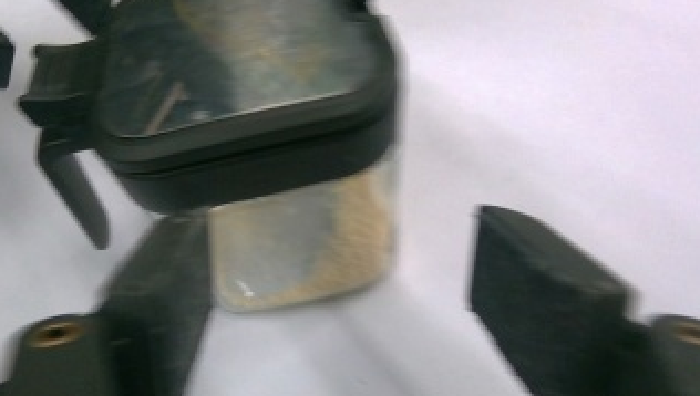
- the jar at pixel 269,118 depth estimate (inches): 4.1
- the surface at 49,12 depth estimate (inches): 11.9
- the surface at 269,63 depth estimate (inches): 4.4
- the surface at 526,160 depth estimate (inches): 7.9
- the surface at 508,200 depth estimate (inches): 7.5
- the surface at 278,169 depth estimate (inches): 4.3
